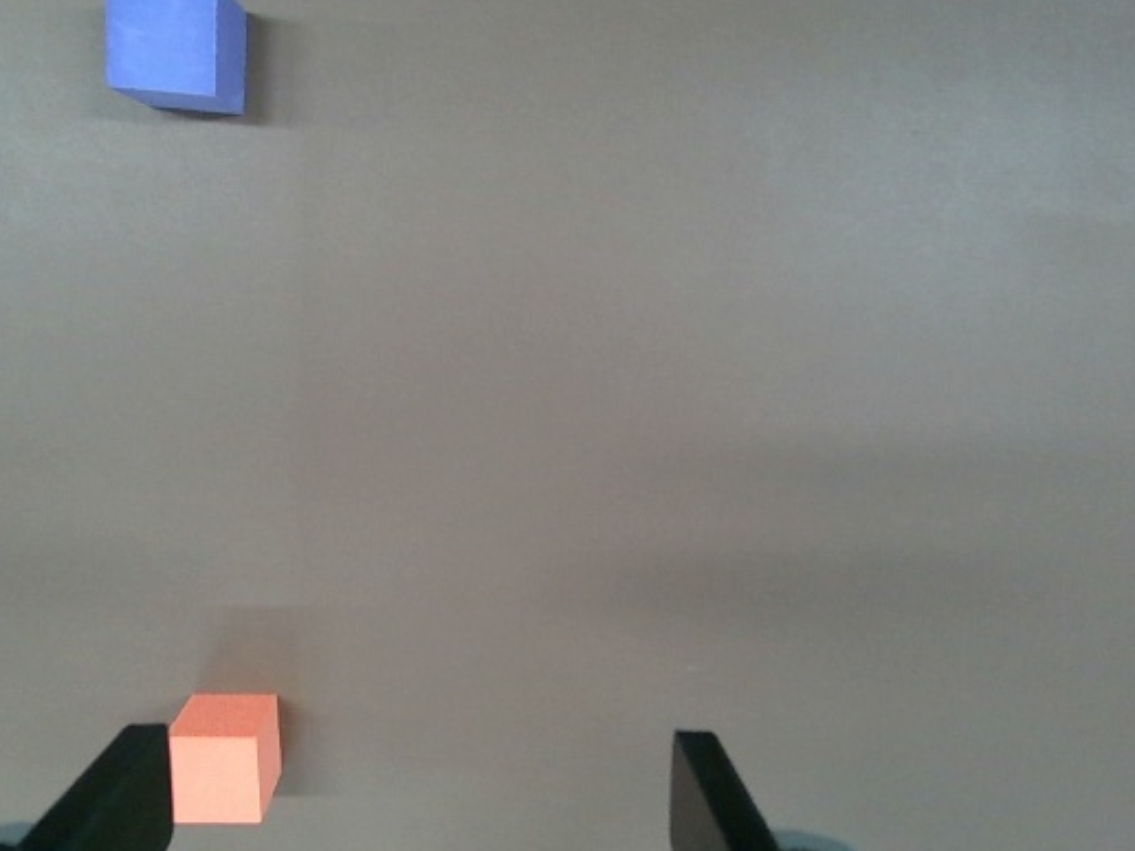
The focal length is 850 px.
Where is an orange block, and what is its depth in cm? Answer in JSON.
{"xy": [223, 739], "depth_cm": 54.5}
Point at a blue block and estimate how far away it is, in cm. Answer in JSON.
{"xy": [174, 25], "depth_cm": 45.5}
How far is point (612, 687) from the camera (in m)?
0.604
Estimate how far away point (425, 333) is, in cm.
55.1
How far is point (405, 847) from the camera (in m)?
0.627
